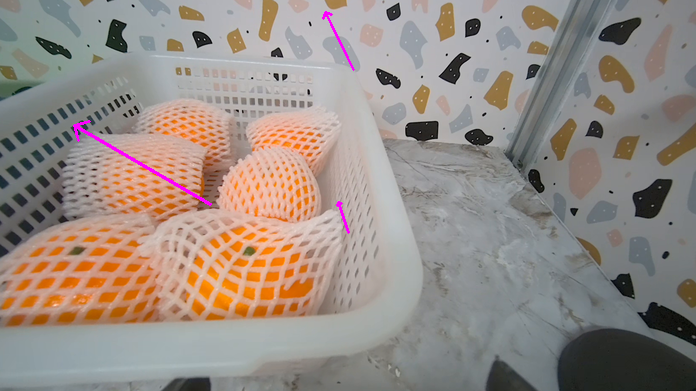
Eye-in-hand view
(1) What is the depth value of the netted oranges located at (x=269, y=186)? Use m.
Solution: 0.225 m or so.
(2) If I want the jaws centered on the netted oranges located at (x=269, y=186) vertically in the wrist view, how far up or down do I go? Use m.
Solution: Around 0.007 m up, I think.
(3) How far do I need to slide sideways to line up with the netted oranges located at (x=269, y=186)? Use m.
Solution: Roughly 0.065 m to the left.
